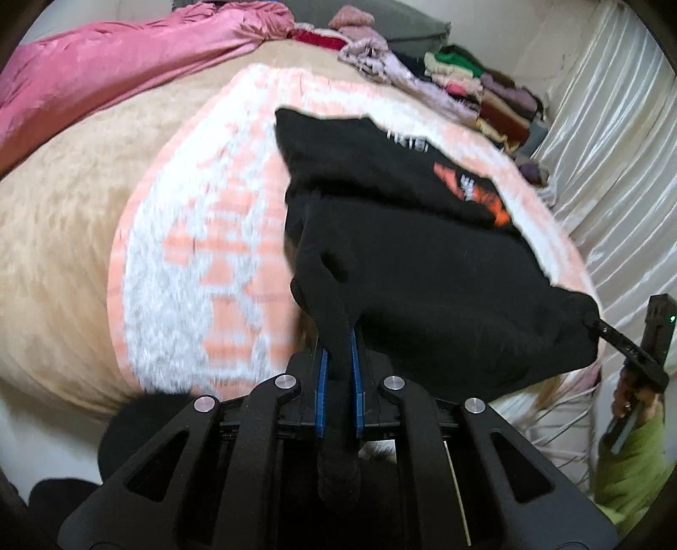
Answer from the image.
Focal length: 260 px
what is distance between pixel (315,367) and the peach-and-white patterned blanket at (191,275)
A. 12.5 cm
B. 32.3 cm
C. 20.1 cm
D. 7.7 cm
A. 12.5 cm
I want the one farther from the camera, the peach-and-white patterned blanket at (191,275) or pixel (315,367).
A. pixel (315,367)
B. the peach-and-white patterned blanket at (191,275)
B. the peach-and-white patterned blanket at (191,275)
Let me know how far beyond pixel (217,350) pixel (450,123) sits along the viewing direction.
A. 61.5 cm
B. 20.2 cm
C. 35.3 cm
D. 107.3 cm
A. 61.5 cm
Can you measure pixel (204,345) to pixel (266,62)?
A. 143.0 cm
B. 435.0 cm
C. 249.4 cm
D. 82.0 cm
D. 82.0 cm
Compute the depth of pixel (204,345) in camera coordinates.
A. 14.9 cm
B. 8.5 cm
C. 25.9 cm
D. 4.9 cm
A. 14.9 cm
